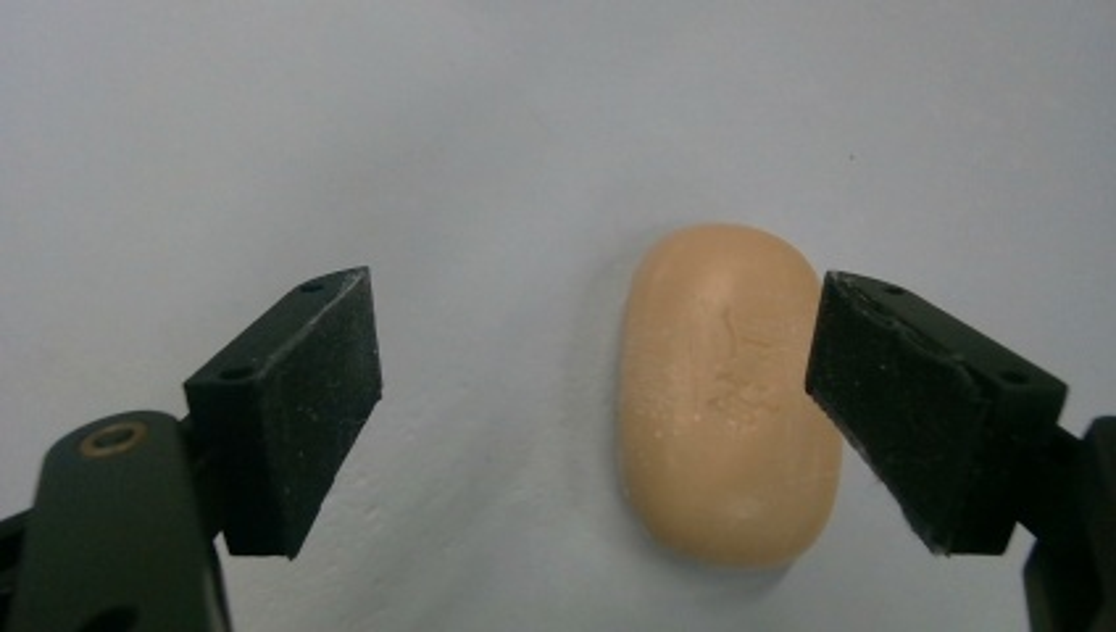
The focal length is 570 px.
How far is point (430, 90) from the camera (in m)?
0.204
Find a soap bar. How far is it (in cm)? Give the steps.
Pixel: (727, 391)
Edge pixels: (729, 225), (729, 564)
Apparent size = 564 - 225 = 339 px
True size ~ 9.2 cm
Depth = focal length * true size / apparent size = 570 * 9.2 / 339 = 15.5 cm
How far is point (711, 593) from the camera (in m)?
0.150
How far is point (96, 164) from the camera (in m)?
0.191
